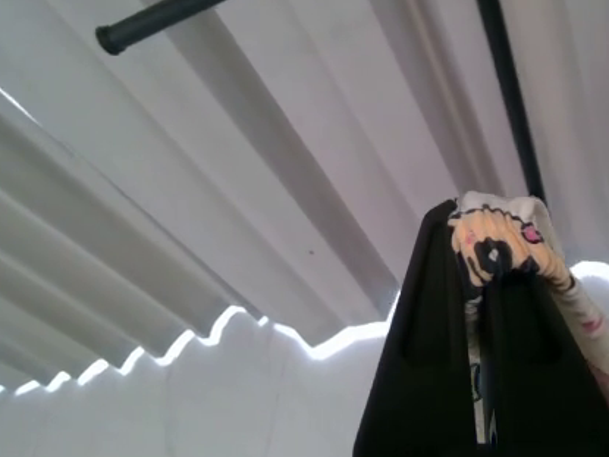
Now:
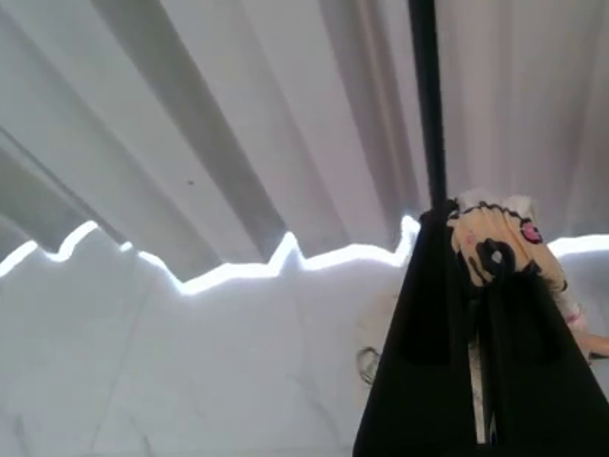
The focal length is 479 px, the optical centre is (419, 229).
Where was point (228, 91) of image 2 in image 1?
[334, 161]
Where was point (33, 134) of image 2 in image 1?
[188, 230]
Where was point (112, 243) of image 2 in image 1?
[252, 321]
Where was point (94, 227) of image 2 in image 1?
[237, 310]
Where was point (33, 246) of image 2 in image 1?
[190, 333]
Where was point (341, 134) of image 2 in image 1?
[435, 180]
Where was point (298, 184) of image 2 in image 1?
[404, 235]
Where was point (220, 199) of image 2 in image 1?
[338, 261]
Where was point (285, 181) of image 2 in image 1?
[392, 234]
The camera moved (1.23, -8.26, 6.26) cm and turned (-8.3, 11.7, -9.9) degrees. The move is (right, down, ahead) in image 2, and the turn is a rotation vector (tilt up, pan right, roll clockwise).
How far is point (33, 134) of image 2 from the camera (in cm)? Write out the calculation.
Match in image 1: (188, 230)
Lens distortion: too large to triangulate
Estimated depth ≈ 97.0 cm
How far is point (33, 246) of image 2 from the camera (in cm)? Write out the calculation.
Match in image 1: (190, 333)
Lens distortion: too large to triangulate
Estimated depth ≈ 148.3 cm
